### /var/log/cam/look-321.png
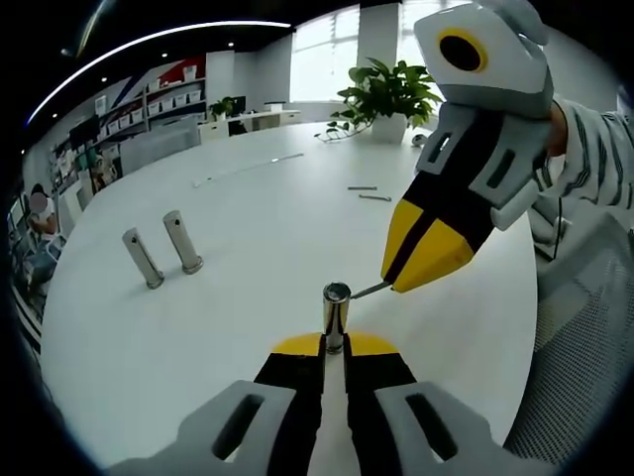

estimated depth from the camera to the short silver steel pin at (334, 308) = 10.1cm
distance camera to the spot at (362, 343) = 9.0cm
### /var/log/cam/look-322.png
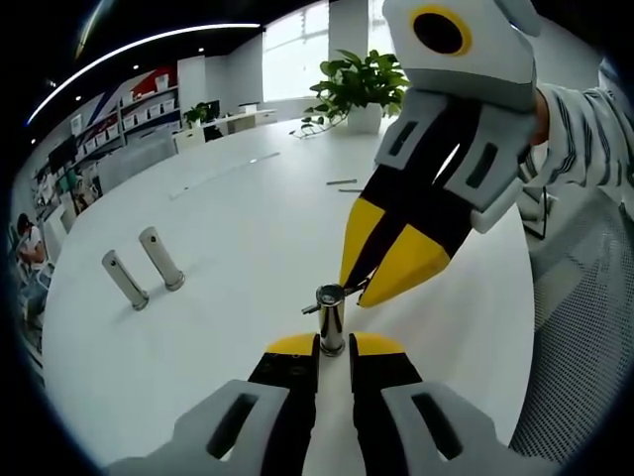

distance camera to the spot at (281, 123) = 103.7cm
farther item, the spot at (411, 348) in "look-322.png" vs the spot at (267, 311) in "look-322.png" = the spot at (267, 311) in "look-322.png"
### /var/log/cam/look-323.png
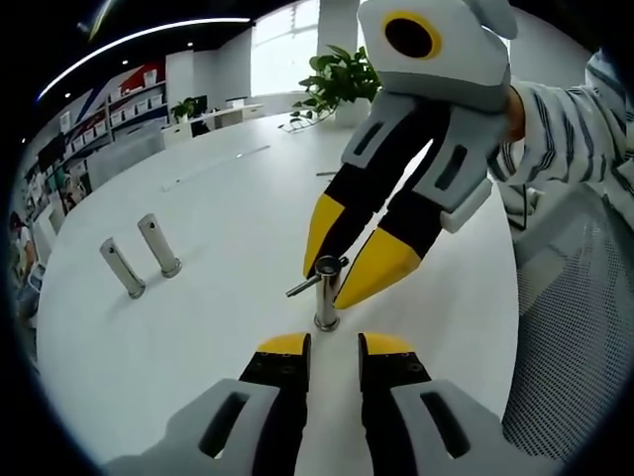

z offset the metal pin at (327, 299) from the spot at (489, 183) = 4.7cm
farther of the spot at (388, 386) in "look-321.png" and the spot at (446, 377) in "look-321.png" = the spot at (446, 377) in "look-321.png"
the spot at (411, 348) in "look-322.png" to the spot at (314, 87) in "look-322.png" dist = 83.8cm
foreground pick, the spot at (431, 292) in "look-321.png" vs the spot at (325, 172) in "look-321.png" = the spot at (431, 292) in "look-321.png"
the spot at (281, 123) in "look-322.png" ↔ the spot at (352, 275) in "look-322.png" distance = 119.7cm
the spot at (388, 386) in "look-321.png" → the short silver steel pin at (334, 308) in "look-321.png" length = 4.8cm
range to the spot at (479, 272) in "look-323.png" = 18.6cm
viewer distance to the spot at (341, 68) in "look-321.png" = 244.8cm
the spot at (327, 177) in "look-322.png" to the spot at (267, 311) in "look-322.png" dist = 26.7cm
